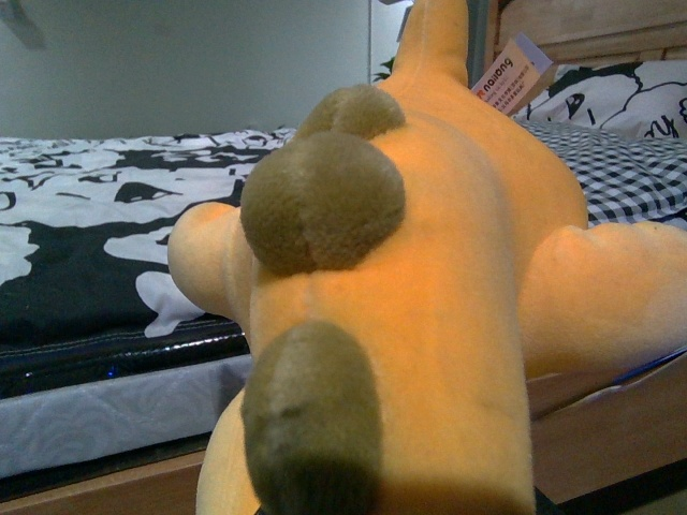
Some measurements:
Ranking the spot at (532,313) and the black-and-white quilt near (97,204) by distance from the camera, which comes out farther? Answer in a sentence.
Of the spot at (532,313) and the black-and-white quilt near (97,204), the camera is farther from the black-and-white quilt near (97,204).
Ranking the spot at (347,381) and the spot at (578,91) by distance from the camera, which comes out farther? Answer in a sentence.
Of the spot at (347,381) and the spot at (578,91), the camera is farther from the spot at (578,91).
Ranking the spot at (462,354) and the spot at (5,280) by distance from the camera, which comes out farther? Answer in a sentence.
Of the spot at (462,354) and the spot at (5,280), the camera is farther from the spot at (5,280).
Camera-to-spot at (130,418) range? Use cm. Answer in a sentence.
In this image, the depth of the spot at (130,418) is roughly 27.8 centimeters.
